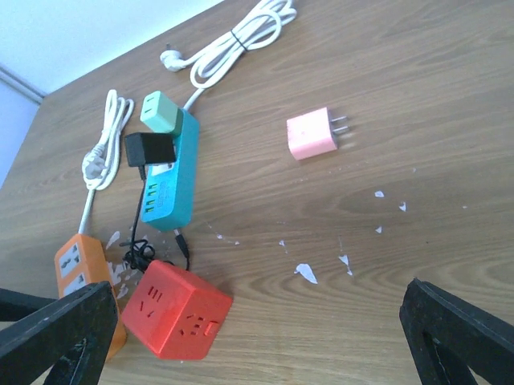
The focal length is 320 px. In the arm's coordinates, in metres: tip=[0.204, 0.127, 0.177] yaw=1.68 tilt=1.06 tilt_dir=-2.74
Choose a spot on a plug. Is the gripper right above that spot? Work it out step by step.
Plug: pixel (311, 131)
Where the gripper would land: (370, 343)
Error right in the image ≈ -0.016 m
Error up in the image ≈ 0.181 m
Image right, in the arm's axes = (cos(yaw), sin(yaw)) = (cos(1.68), sin(1.68)) = (-0.109, 0.994)
Image up, in the arm's axes = (-sin(yaw), cos(yaw)) = (-0.994, -0.109)
Move = error right · image right + error up · image up = -0.016 · (-0.109, 0.994) + 0.181 · (-0.994, -0.109) = (-0.178, -0.036) m
New position = tip + move = (0.204, 0.127) + (-0.178, -0.036) = (0.026, 0.091) m
Length of the move = √((-0.178)² + (-0.036)²) = 0.182 m
Lined up (within 0.02 m)? 0.182 ≥ 0.02, so no
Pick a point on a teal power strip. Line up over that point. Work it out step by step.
Teal power strip: pixel (166, 210)
Where the gripper would land: (370, 343)
Error right in the image ≈ -0.183 m
Error up in the image ≈ 0.137 m
Image right, in the arm's axes = (cos(yaw), sin(yaw)) = (cos(1.68), sin(1.68)) = (-0.109, 0.994)
Image up, in the arm's axes = (-sin(yaw), cos(yaw)) = (-0.994, -0.109)
Move = error right · image right + error up · image up = -0.183 · (-0.109, 0.994) + 0.137 · (-0.994, -0.109) = (-0.116, -0.197) m
New position = tip + move = (0.204, 0.127) + (-0.116, -0.197) = (0.088, -0.070) m
Length of the move = √((-0.116)² + (-0.197)²) = 0.229 m
Lined up to begin with (within 0.02 m)? 0.229 ≥ 0.02, so no
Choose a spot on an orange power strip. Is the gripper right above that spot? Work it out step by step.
Orange power strip: pixel (81, 264)
Where the gripper would land: (370, 343)
Error right in the image ≈ -0.308 m
Error up in the image ≈ 0.096 m
Image right, in the arm's axes = (cos(yaw), sin(yaw)) = (cos(1.68), sin(1.68)) = (-0.109, 0.994)
Image up, in the arm's axes = (-sin(yaw), cos(yaw)) = (-0.994, -0.109)
Move = error right · image right + error up · image up = -0.308 · (-0.109, 0.994) + 0.096 · (-0.994, -0.109) = (-0.062, -0.317) m
New position = tip + move = (0.204, 0.127) + (-0.062, -0.317) = (0.142, -0.190) m
Length of the move = √((-0.062)² + (-0.317)²) = 0.323 m
Lined up (within 0.02 m)? 0.323 ≥ 0.02, so no
